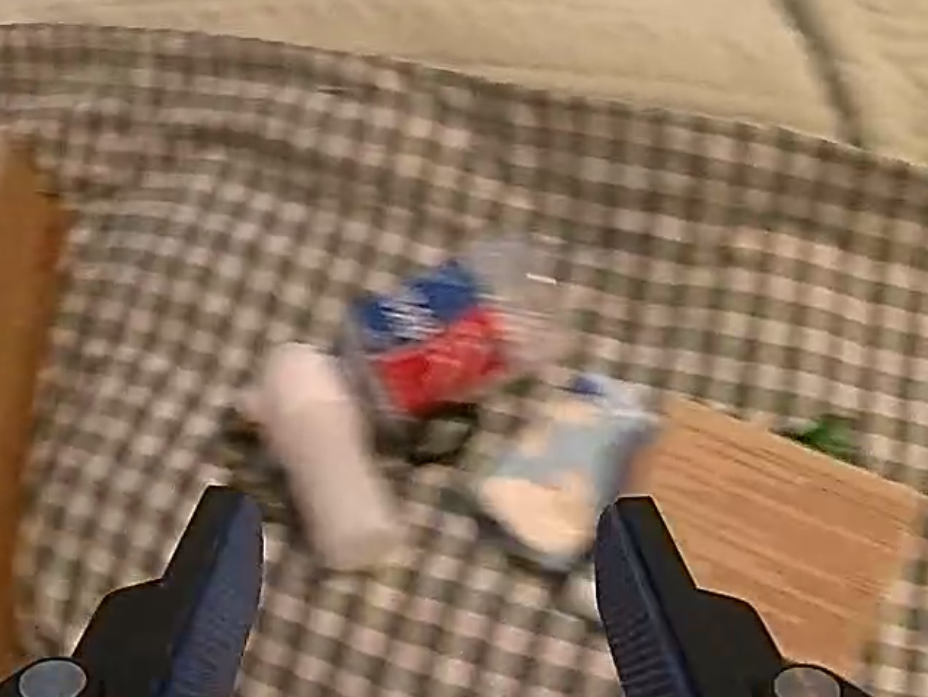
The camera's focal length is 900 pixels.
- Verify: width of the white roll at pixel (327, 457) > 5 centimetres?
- No.
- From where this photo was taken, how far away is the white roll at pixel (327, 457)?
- About 346 millimetres.
